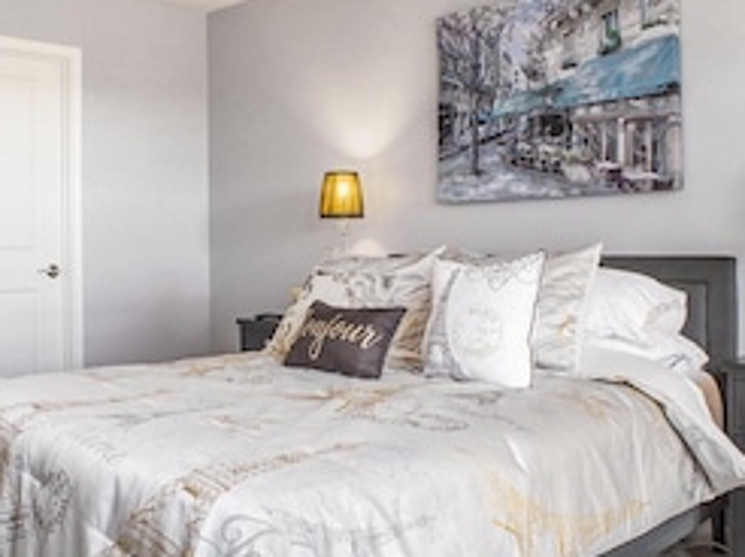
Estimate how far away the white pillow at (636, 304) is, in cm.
291.6
